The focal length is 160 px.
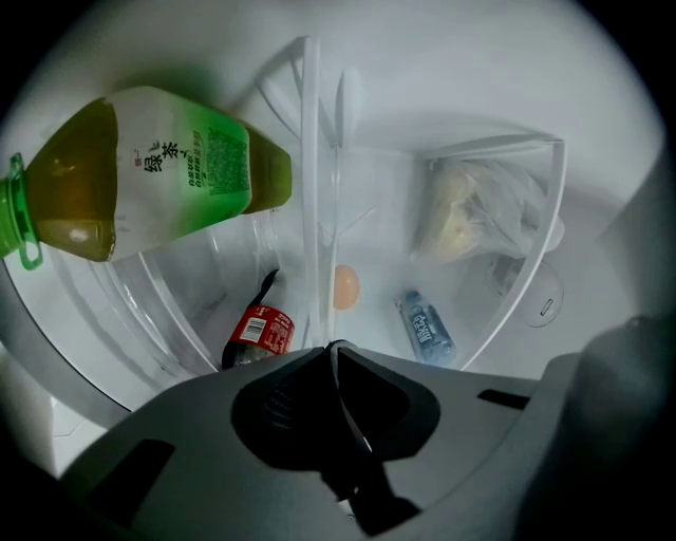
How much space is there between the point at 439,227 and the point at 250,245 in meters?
0.411

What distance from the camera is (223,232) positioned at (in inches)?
13.66

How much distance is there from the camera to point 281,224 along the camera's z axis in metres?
0.358

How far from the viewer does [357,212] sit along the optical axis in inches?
13.62

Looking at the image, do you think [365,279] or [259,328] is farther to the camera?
[365,279]

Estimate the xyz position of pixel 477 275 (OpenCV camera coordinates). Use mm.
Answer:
(387, 12, 347)

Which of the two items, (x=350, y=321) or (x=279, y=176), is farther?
(x=350, y=321)

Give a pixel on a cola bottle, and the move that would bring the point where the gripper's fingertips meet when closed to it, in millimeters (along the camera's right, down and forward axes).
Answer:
(258, 334), offset (-131, 48, 120)

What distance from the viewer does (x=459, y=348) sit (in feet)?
1.016

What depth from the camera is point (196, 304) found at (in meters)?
0.316

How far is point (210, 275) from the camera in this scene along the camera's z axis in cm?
36.3

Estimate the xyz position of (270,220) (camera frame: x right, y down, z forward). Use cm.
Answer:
(-15.1, -11.9, 35.1)

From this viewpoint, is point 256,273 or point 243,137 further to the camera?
point 256,273

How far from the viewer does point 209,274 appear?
35.8cm

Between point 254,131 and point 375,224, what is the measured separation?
11.85 inches

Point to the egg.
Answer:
(346, 287)

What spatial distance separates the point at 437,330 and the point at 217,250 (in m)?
0.563

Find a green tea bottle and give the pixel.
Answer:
(158,174)

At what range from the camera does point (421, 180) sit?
29.4 cm

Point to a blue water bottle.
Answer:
(426, 324)

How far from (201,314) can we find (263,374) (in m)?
0.406
